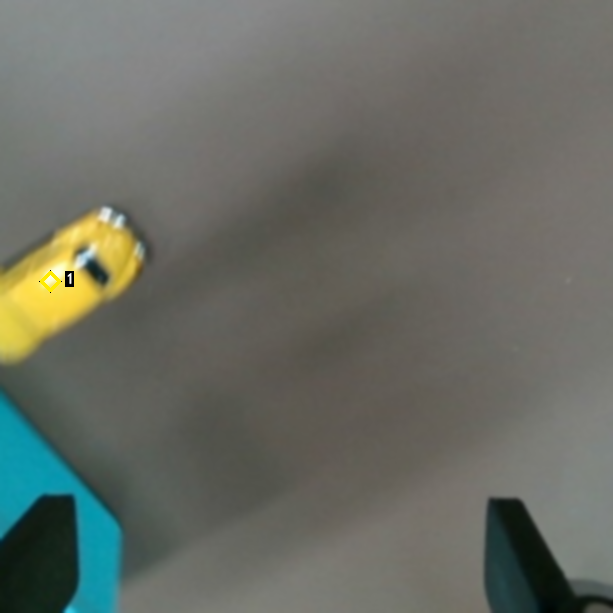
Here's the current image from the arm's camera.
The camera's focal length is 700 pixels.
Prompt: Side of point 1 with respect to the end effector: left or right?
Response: left

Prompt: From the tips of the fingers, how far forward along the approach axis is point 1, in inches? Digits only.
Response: 8.2

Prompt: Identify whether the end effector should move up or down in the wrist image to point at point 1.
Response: up

